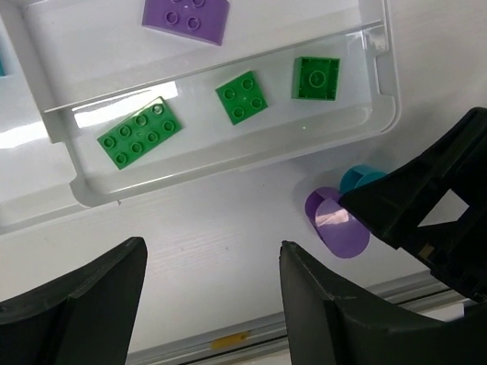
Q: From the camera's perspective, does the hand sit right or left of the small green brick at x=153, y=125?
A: right
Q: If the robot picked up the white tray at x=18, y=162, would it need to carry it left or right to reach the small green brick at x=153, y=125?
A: right
